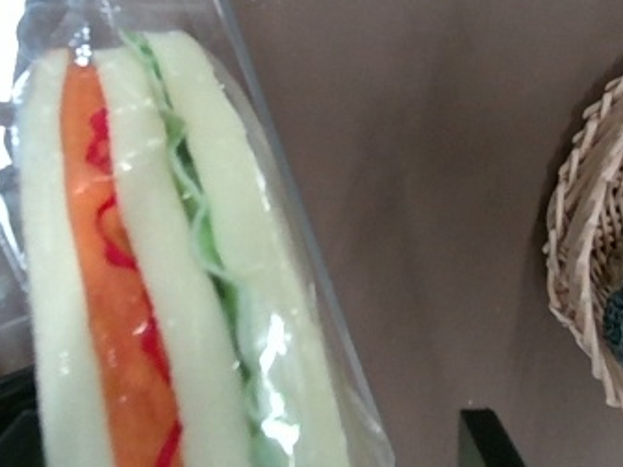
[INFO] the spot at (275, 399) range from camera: 0.128 m.
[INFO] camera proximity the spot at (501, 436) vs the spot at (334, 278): The spot at (501, 436).
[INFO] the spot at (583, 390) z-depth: 0.402 m.
